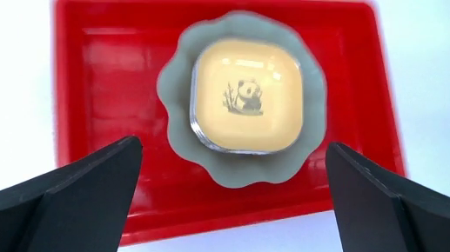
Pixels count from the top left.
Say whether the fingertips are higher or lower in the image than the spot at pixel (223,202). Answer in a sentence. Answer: The fingertips are higher in the image.
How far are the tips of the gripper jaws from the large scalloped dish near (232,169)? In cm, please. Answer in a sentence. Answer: Measured at the fingertips, my distance to the large scalloped dish near (232,169) is 28.3 cm.
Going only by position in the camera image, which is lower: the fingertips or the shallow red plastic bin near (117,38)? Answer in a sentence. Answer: In the camera image, the fingertips appear lower than the shallow red plastic bin near (117,38).
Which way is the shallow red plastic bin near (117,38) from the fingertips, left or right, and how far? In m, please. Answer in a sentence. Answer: With respect to the gripper tips, the lateral displacement of the shallow red plastic bin near (117,38) is 0.171 m to the left.
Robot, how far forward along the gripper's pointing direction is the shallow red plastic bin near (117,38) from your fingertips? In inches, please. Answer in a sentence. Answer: To be level with the shallow red plastic bin near (117,38), the gripper must still advance 11.1 in.
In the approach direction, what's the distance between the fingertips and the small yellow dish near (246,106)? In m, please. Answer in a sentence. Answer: The small yellow dish near (246,106) lies ahead of the gripper tips, along the gripper axis, by 0.220 m.
